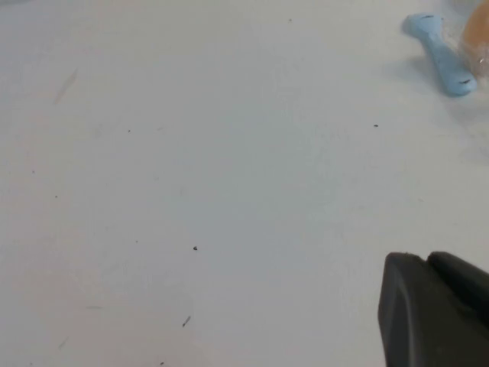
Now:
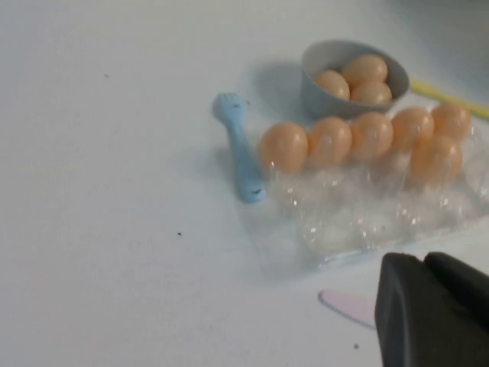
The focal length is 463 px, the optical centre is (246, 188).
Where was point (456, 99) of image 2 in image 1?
out of view
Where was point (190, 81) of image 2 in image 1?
[375, 12]
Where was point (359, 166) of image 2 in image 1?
out of view
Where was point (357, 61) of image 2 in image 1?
out of view
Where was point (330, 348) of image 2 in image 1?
out of view
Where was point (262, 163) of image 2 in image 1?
[468, 54]
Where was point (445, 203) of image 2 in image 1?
out of view
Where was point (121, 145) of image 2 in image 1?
[309, 68]
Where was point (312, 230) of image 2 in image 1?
out of view
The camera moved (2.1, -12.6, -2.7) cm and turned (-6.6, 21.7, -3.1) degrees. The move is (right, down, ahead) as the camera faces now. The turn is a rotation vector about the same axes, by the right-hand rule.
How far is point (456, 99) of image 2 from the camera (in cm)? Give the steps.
In image 1: out of view, so can't triangulate
Depth ≈ 57.2 cm
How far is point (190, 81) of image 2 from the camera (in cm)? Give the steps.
In image 1: (375, 12)
Lens distortion: small
Without the rotation = (375, 12) rotated by (6.6, -21.7, 3.1) degrees = (209, -42)
Shift in y = -42 − 81 = -123 px
Pixels from centre = -42 − 188 = -230 px
Depth = (focal length × move down − pixels from centre × move ahead) / shift = (463 × (-12.6) − (-230) × (-2.7)) / (-123) = (-5833.8 − 621) / (-123) = -6454.8 / (-123) = 52.5 cm
